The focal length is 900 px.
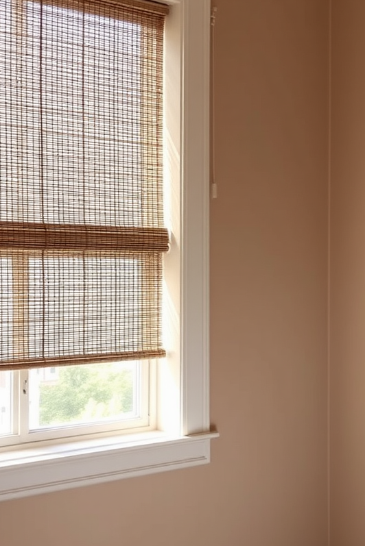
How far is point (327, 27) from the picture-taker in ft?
11.5

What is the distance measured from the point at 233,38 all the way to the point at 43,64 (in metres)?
0.74

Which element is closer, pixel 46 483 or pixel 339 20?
pixel 46 483

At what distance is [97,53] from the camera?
294 cm

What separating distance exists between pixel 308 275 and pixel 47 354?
1.12m

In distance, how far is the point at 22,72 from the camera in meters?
2.78

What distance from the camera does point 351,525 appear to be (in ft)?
11.1

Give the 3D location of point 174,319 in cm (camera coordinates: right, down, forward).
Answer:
(-3, 16, 305)

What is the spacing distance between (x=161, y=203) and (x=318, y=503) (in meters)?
1.33

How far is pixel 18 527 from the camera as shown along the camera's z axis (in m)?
2.68

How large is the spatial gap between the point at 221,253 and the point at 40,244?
0.69m

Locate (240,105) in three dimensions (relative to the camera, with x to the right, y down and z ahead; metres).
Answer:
(0.21, -0.59, 3.22)

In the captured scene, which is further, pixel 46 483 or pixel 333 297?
pixel 333 297

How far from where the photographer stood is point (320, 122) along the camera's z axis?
3.47m

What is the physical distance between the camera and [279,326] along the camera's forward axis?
10.9 ft

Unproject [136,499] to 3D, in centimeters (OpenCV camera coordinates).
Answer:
(-15, 74, 293)

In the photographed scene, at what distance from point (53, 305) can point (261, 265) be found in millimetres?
839

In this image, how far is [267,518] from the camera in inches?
129

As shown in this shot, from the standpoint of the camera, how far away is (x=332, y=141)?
3491mm

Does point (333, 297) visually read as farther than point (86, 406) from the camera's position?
Yes

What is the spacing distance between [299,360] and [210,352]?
0.44 metres
